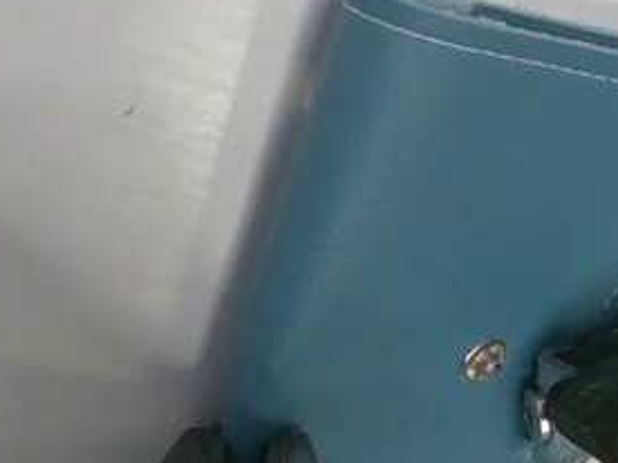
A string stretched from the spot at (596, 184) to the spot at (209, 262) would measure 6 cm.
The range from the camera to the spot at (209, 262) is 13 cm.
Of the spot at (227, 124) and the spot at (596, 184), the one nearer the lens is the spot at (227, 124).
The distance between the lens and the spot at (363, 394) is 14 cm.
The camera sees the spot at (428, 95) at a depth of 12 cm.
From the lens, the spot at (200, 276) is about 13 cm away.
